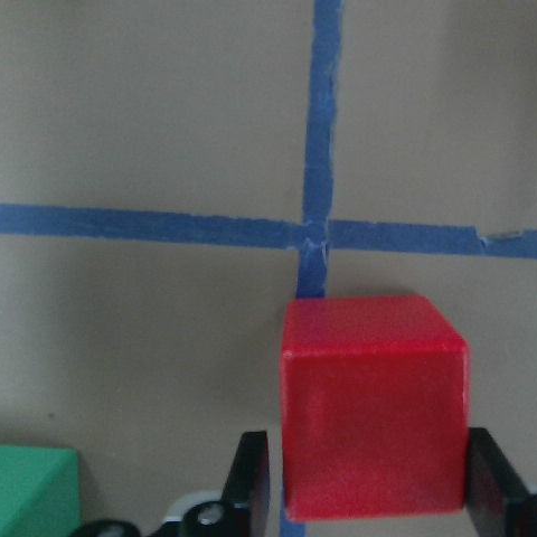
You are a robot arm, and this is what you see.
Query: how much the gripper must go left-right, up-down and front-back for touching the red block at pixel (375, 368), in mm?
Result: right 1 millimetre, up 35 millimetres, back 24 millimetres
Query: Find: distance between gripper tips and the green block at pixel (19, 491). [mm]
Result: approx. 108 millimetres
